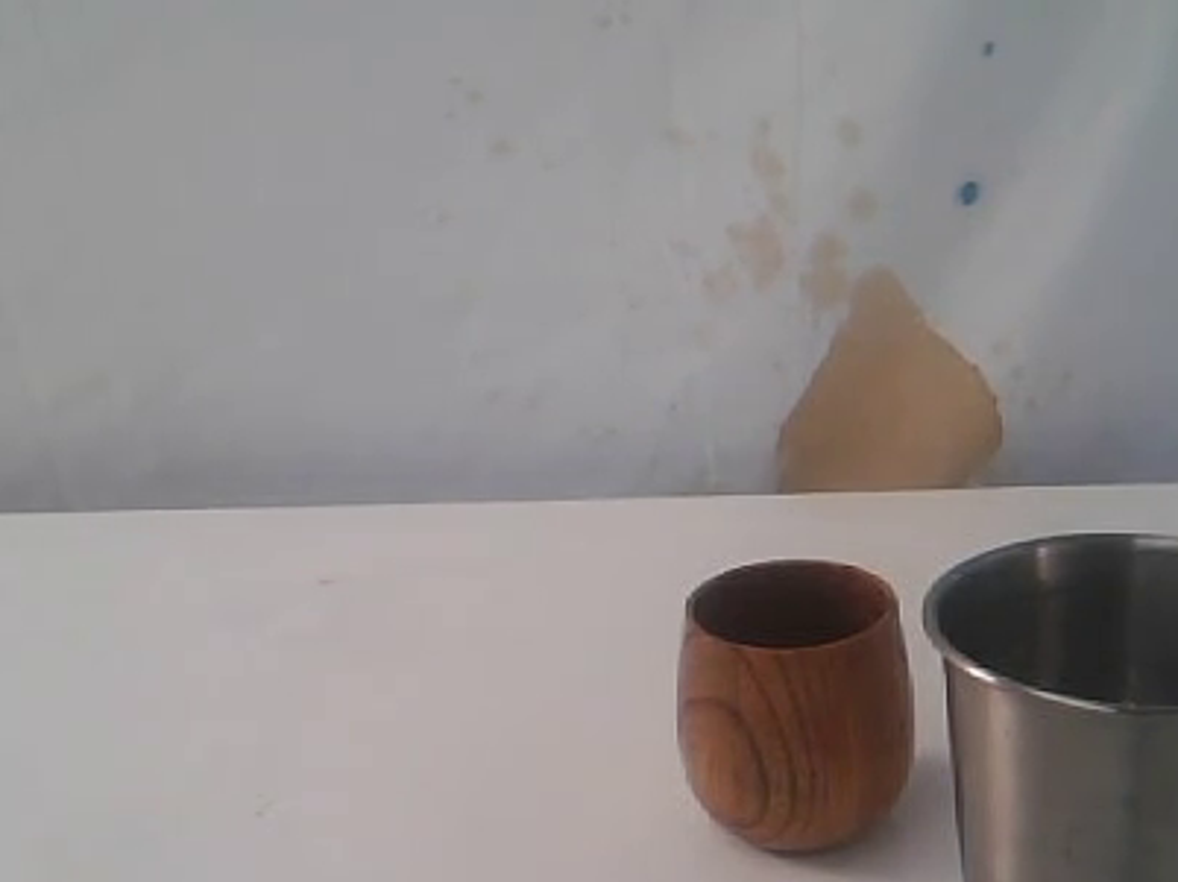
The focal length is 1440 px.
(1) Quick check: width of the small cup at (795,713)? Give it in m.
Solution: 0.070 metres
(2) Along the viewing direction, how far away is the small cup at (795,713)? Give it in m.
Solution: 0.421 metres
